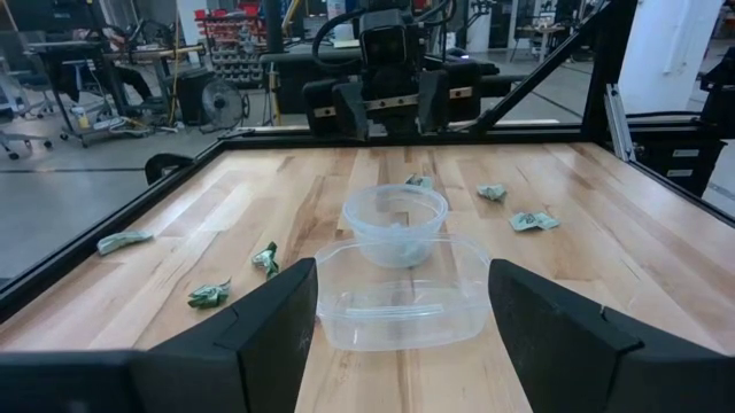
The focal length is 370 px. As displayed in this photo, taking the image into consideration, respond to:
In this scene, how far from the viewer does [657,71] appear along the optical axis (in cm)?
280.3

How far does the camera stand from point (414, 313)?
0.29 meters

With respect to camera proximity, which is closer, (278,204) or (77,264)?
(77,264)

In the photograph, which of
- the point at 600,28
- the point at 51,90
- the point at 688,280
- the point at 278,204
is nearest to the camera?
the point at 688,280

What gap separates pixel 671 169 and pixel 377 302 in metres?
0.70

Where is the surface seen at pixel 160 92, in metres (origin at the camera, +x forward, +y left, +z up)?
(3.528, 2.014, 1.130)

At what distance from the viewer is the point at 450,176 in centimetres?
55.7

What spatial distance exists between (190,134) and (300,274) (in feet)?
11.51

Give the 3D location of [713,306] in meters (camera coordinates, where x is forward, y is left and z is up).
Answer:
(0.295, -0.275, -0.077)

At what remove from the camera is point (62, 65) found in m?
3.02

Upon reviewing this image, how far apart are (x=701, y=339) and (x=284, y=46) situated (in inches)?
41.99

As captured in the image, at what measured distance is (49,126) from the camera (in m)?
3.24

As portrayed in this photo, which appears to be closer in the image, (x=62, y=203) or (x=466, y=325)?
(x=466, y=325)

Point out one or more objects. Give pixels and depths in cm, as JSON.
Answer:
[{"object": "squarer bin", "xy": [385, 310], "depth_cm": 29.5}]

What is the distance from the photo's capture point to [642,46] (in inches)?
110.13

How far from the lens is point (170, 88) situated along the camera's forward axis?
10.714ft

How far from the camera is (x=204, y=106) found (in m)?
3.13

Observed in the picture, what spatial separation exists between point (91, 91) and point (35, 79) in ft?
1.37
